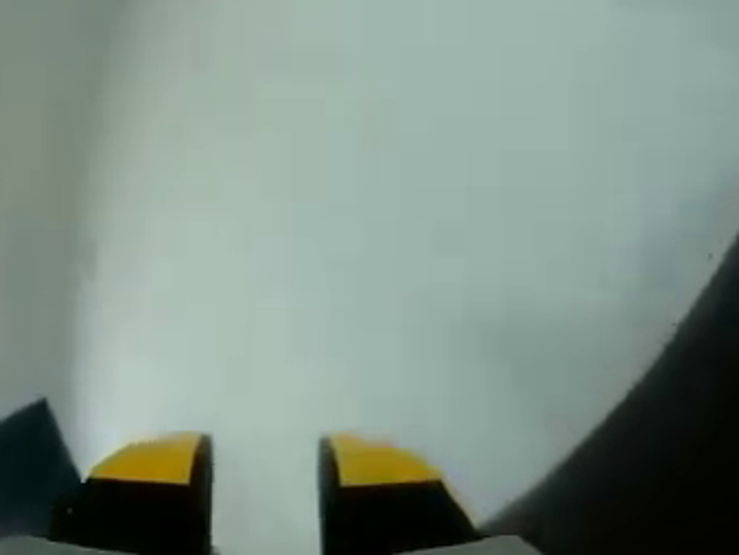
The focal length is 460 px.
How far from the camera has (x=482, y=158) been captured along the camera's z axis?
0.625 m

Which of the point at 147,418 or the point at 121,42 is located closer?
the point at 121,42

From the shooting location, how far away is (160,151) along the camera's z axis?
111.8 centimetres

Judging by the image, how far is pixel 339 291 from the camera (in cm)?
81.9

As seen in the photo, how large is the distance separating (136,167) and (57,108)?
0.389 meters

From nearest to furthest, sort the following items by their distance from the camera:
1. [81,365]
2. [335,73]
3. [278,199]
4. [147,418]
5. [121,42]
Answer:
1. [335,73]
2. [278,199]
3. [121,42]
4. [147,418]
5. [81,365]

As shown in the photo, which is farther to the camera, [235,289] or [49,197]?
[49,197]

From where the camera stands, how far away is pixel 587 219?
552mm

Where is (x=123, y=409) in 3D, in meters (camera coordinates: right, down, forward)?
(-0.896, 0.530, 1.528)

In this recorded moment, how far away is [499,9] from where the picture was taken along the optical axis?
555 millimetres

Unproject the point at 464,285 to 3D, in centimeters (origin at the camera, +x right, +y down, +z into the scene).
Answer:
(14.1, 1.3, 67.4)

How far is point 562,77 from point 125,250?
4.274 ft

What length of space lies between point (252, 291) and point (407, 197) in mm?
427

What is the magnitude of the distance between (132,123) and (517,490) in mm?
1354

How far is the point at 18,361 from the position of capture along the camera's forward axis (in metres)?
1.494

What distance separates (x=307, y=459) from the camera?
3.074ft

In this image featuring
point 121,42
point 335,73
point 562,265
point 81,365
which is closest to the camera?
point 562,265

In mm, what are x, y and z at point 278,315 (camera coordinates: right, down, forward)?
(-181, 78, 922)

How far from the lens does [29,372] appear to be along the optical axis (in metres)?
1.565

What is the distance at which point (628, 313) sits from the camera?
536mm

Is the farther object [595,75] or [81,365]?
[81,365]

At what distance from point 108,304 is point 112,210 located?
1.176 ft

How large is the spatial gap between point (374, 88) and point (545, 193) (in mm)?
322
